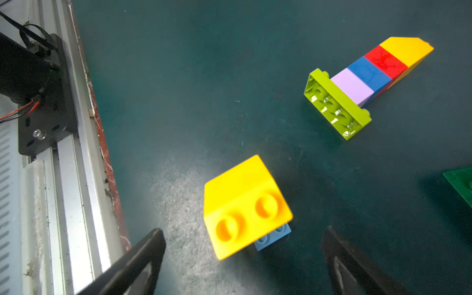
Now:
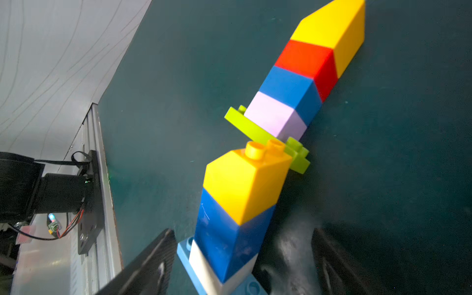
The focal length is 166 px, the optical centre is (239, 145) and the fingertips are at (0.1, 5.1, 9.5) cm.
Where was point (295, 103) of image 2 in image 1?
[376, 88]
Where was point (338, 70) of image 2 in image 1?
[397, 79]
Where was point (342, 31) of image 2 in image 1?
[417, 59]
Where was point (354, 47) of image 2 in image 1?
[410, 70]
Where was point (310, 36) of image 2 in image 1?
[394, 51]
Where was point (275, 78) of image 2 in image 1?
[363, 64]
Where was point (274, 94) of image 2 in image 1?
[360, 76]
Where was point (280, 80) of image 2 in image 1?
[367, 69]
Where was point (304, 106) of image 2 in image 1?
[377, 92]
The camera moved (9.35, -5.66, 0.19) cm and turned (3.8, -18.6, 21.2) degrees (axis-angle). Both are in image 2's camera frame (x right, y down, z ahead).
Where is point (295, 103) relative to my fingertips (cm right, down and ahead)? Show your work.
Same point in image 1: (376, 88)
Lens distortion: small
Without the rotation = (376, 88) rotated by (-3.8, 18.6, -21.2) degrees = (448, 7)
Parallax in x = 448 - 295 = 153 px
Pixels from centre = 448 - 239 = 209 px
Depth = (focal length * move right - pixels from centre * move ahead) / parallax = (166 * 9.35 - 209 * 0.19) / 153 = (1552.1 - 39.71) / 153 = 1512.39 / 153 = 9.9 cm
Right of the camera ~ 3.3 cm
Down from the camera ~ -2.3 cm
From the fingertips = (right, down, depth) - fingertips = (3.3, -2.3, 9.9) - (0.1, 5.1, 9.5) = (3.2, -7.4, 0.4) cm
Between the fingers? no
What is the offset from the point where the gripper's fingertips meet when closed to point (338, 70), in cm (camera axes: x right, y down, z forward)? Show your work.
Same point in image 1: (397, 79)
Lens distortion: small
Without the rotation = (397, 79) rotated by (-3.8, 18.6, -21.2) degrees = (479, -22)
Parallax in x = 479 - 338 = 141 px
Pixels from centre = 479 - 239 = 240 px
Depth = (focal length * move right - pixels from centre * move ahead) / parallax = (166 * 9.35 - 240 * 0.19) / 141 = (1552.1 - 45.6) / 141 = 1506.5 / 141 = 10.7 cm
Right of the camera ~ 6.4 cm
Down from the camera ~ -4.5 cm
From the fingertips = (right, down, depth) - fingertips = (6.4, -4.5, 10.7) - (0.1, 5.1, 9.5) = (6.3, -9.6, 1.2) cm
Between the fingers? no
